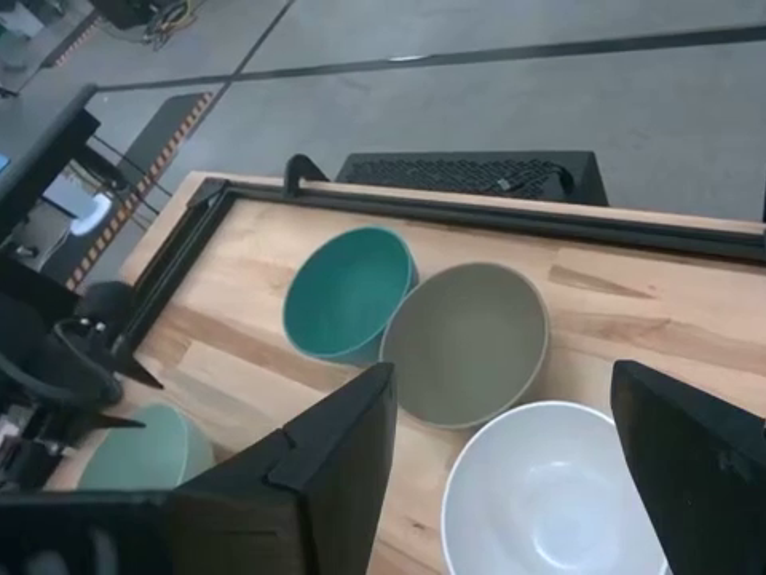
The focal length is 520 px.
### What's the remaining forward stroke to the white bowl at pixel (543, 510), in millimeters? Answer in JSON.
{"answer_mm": 213}

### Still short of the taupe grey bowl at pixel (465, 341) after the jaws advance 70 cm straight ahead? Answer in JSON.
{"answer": false}

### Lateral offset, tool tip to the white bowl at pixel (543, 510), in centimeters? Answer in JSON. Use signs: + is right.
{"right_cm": 5.7}

